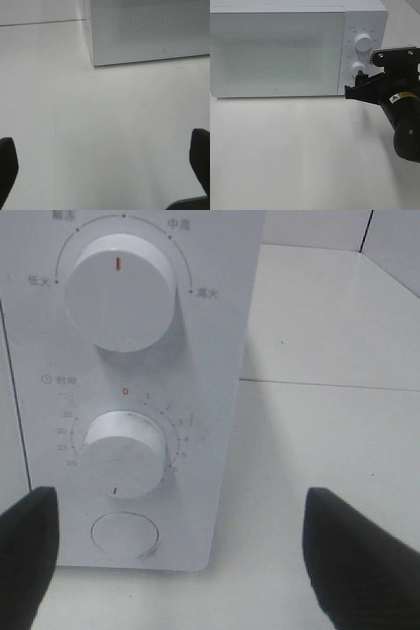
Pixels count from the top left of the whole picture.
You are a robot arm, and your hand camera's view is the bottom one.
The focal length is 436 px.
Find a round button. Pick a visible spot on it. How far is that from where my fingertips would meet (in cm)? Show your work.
Where the fingertips would meet: at (183, 516), depth ≈ 12.0 cm
Round button: at (124, 536), depth ≈ 23.1 cm
Forward = object depth - fingertip depth = 23.1 - 12.0 = 11.1 cm
Right of the fingertips ≈ -3.1 cm
Down from the fingertips ≈ 3.9 cm
Total distance = √(forward² + right² + down²) = √(11.1² + (-3.1)² + 3.9²) = 12.2 cm
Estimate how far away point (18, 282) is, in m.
0.16
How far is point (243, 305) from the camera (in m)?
0.17
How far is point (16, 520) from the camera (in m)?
0.09
